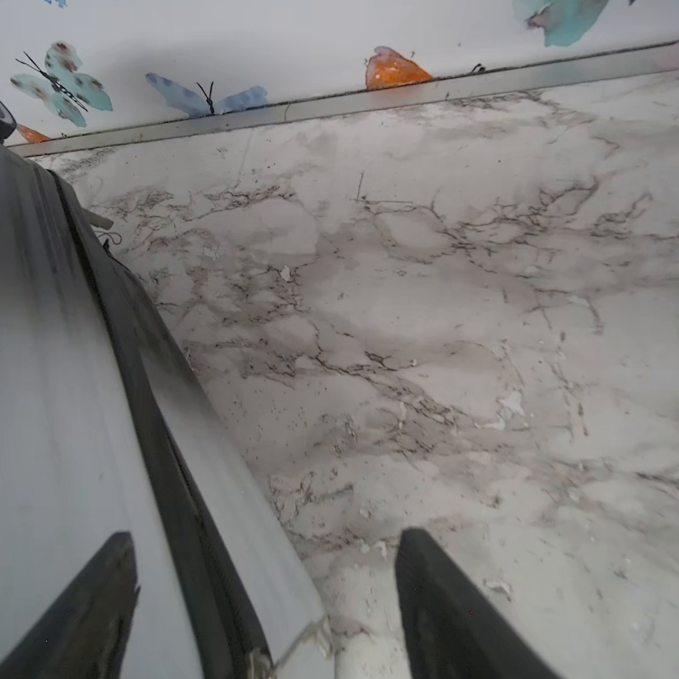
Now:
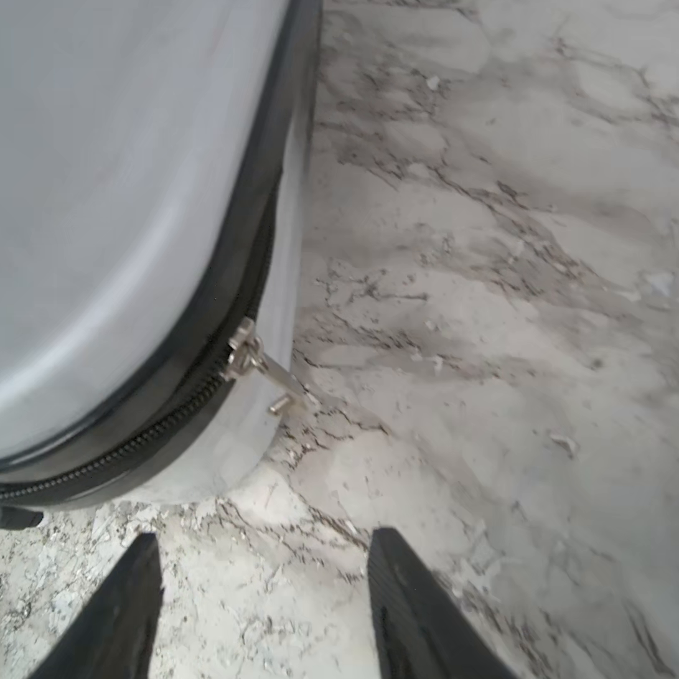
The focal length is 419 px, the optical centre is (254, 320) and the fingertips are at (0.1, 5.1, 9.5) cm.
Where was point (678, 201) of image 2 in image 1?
[499, 321]
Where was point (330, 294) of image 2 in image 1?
[280, 512]
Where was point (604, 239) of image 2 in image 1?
[460, 378]
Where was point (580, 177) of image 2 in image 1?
[422, 324]
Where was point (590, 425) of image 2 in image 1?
[512, 562]
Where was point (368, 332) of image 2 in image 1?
[321, 538]
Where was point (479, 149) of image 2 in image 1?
[341, 326]
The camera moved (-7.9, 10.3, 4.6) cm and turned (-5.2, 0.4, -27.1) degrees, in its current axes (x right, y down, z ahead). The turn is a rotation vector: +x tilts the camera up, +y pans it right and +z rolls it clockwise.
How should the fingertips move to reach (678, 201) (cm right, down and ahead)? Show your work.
Same point in image 1: (499, 321)
Lens distortion: small
Without the rotation = (499, 321) rotated by (5.2, -0.4, 27.1) degrees = (475, 394)
Parallax in x = 475 - 678 = -203 px
Pixels from centre = 475 - 254 = 221 px
Depth = (focal length · move right - pixels from centre · move ahead) / parallax = (419 · (-7.9) - 221 · 4.6) / (-203) = (-3310.1 - 1016.6) / (-203) = -4326.7 / (-203) = 21.3 cm
Right of the camera ≈ 21.6 cm
Down from the camera ≈ -5.7 cm
Offset = (right, down, depth) - fingertips = (21.6, -5.7, 21.3) - (0.1, 5.1, 9.5) = (21.5, -10.8, 11.8) cm
Would closing now pinch that exact spot? no
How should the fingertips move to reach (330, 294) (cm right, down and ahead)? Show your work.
Same point in image 1: (280, 512)
Lens distortion: small, but non-square pixels can throw off triangulation
Depth by eye ≈ 24.2 cm
Right of the camera = (x - centre x) · depth / focal length = (330 - 254) · 24.2 / 419 = 4.4 cm
Down from the camera = (y - centre y) · depth / focal length = (294 - 320) · 24.2 / 419 = -1.5 cm
Offset = (right, down, depth) - fingertips = (4.4, -1.5, 24.2) - (0.1, 5.1, 9.5) = (4.3, -6.6, 14.7) cm
Would closing now pinch that exact spot? no
